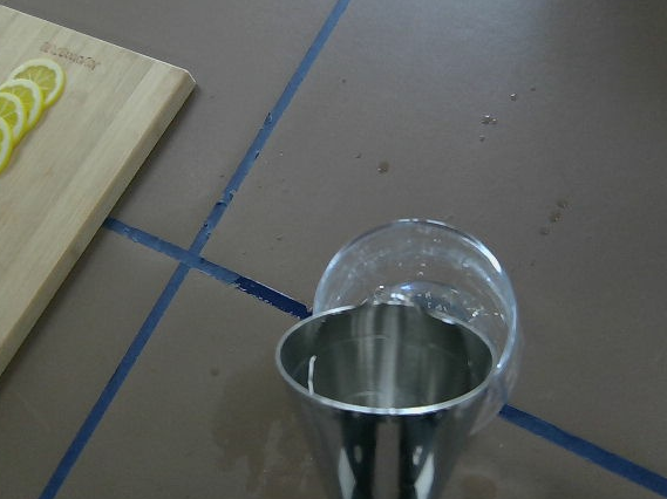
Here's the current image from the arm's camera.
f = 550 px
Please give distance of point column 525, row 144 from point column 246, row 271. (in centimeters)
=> approx. 22.4 cm
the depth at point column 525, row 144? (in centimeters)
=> approx. 39.7 cm
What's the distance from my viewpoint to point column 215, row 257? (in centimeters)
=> approx. 41.0 cm
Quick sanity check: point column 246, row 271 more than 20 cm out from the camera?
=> yep
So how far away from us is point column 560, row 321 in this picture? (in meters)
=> approx. 0.349 m
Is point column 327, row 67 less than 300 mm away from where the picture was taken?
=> nope
